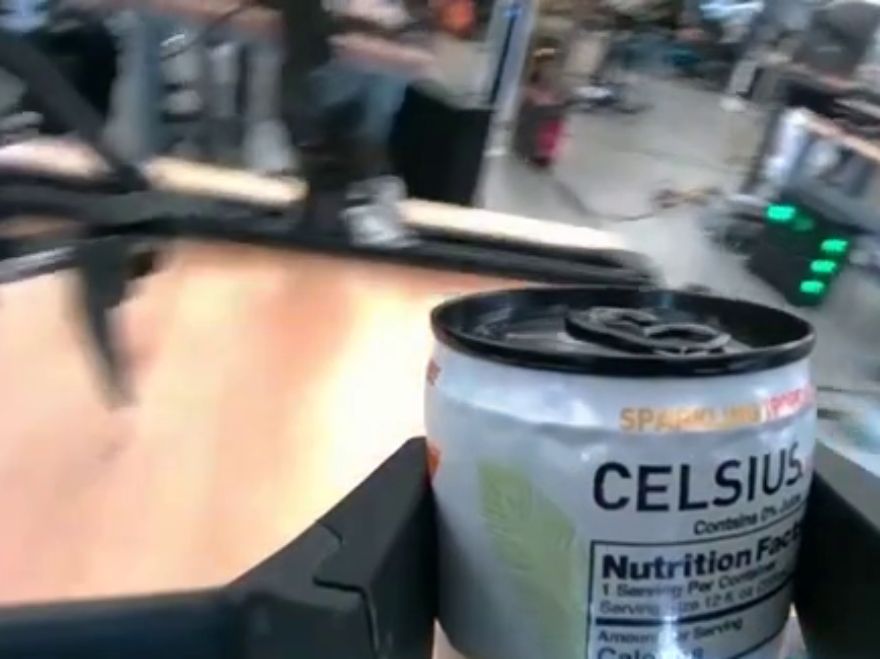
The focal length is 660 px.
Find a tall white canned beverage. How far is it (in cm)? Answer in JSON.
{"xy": [619, 408], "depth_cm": 7.4}
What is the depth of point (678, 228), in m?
3.993
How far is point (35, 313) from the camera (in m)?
0.455
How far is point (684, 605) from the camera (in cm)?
7.9
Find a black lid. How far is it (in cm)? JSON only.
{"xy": [597, 331], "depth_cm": 9.3}
